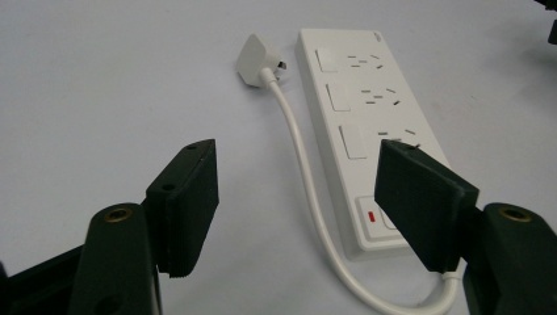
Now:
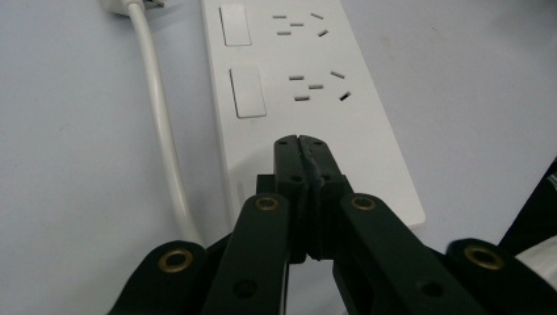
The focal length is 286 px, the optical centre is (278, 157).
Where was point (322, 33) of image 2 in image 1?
[396, 102]
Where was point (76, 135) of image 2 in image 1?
[234, 166]
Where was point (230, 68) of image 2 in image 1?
[340, 125]
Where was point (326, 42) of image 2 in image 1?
[399, 109]
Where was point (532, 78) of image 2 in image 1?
out of view
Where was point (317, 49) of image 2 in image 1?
[394, 113]
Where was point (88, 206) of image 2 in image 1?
[247, 213]
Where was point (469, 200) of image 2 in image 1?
hidden
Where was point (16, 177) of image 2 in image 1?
hidden
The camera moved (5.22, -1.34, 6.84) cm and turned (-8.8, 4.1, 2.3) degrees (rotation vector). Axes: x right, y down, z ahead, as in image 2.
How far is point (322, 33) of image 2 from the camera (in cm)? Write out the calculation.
Match in image 1: (396, 102)
Lens distortion: small
Corrected for the turn = (396, 102) rotated by (8.8, -4.1, -2.3) degrees = (374, 52)
Shift in x = 374 − 322 = 52 px
Pixels from centre = 374 − 278 = 96 px
Depth = (focal length × move right − pixels from centre × move ahead) / shift = (286 × 5.22 − 96 × 6.84) / 52 = (1492.92 − 656.64) / 52 = 836.28 / 52 = 16.1 cm
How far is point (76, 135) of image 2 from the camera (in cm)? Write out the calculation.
Match in image 1: (234, 166)
Lens distortion: small
Corrected for the turn = (234, 166) rotated by (8.8, -4.1, -2.3) degrees = (212, 124)
Shift in x = 212 − 76 = 136 px
Pixels from centre = 212 − 278 = -66 px
Depth = (focal length × move right − pixels from centre × move ahead) / shift = (286 × 5.22 − (-66) × 6.84) / 136 = (1492.92 − (-451.44)) / 136 = 1944.36 / 136 = 14.3 cm
